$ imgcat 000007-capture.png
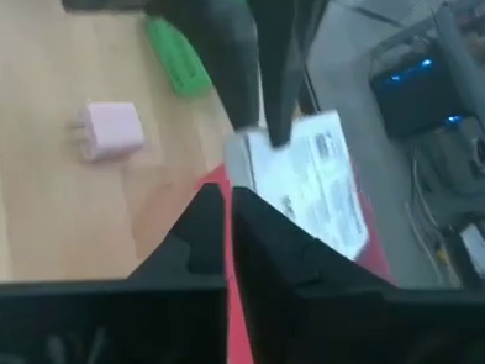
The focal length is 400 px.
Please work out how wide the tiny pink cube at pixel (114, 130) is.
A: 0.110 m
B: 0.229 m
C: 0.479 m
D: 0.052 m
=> D
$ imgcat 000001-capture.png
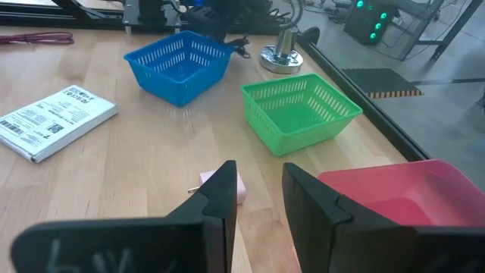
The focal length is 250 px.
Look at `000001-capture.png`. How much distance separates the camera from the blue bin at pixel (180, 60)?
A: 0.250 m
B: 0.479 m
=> B
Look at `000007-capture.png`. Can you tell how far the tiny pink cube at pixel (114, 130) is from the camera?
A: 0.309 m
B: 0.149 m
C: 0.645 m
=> A
